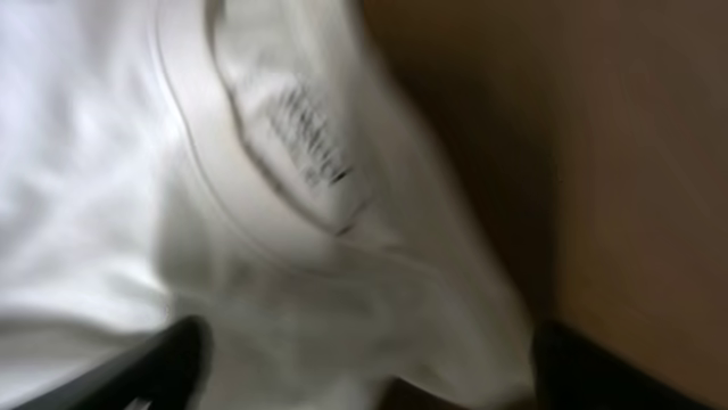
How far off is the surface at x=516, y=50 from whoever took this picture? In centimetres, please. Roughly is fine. about 19 centimetres
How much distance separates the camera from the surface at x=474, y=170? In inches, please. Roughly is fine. about 7 inches
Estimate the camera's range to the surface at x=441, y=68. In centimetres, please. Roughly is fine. about 18 centimetres
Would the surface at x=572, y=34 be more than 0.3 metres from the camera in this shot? no
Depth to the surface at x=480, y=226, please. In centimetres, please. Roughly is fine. about 17 centimetres
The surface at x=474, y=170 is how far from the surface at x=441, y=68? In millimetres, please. about 52 millimetres
